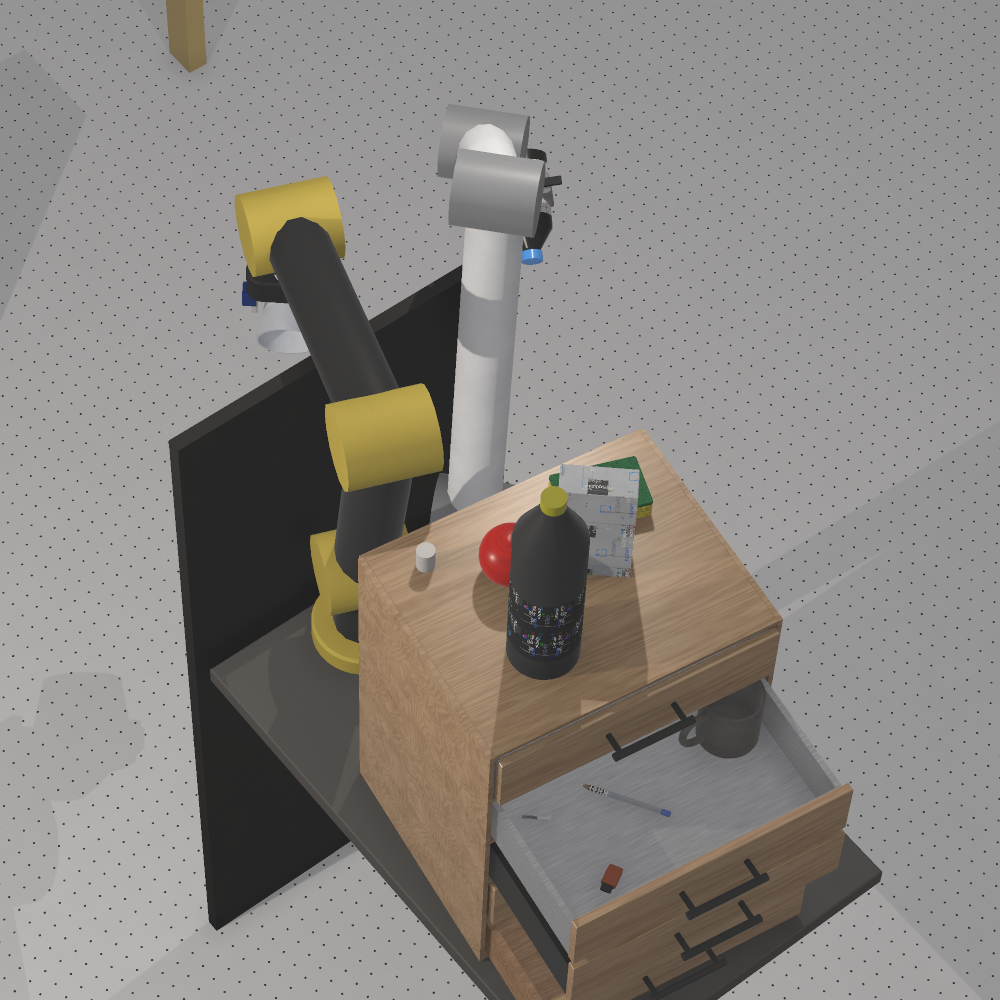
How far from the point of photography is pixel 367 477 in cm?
415.8

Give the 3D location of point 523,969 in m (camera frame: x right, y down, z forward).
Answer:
(0.030, 0.595, 4.421)

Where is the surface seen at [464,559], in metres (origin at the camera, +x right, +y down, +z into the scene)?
(-0.043, 0.071, 4.184)

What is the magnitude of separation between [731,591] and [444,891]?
0.594 meters

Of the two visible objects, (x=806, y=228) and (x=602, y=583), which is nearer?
(x=602, y=583)

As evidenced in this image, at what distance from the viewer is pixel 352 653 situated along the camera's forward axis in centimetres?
465.5

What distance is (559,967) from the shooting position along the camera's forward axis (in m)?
4.162

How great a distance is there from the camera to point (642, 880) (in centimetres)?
416.2

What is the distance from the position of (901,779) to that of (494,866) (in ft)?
4.624

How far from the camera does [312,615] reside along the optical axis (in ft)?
15.389

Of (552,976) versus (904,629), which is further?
(904,629)

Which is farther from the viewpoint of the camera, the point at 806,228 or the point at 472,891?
the point at 806,228

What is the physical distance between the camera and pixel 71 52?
632.0 cm

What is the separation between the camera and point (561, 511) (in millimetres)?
3861

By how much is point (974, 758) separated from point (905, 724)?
122 millimetres

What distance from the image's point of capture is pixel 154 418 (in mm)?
5855

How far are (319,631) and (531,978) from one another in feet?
1.889

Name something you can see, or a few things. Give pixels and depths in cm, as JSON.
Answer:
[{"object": "bottle", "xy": [547, 588], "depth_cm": 393.1}, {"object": "box", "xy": [604, 513], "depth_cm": 407.0}]
